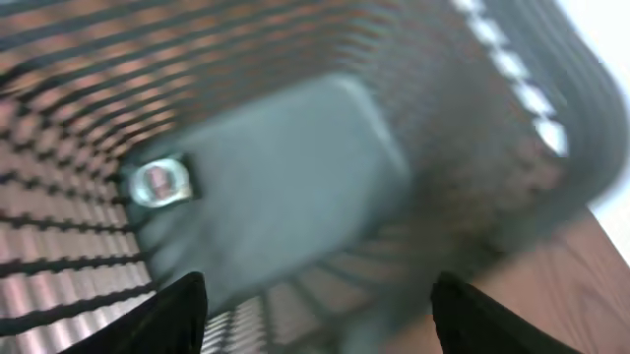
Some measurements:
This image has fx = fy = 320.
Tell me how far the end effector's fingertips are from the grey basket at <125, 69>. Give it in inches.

11.4 inches

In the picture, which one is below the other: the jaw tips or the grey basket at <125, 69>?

the jaw tips

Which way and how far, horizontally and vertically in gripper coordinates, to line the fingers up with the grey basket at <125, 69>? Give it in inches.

left 6.8 inches, up 1.3 inches

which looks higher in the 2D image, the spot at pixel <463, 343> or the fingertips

the fingertips

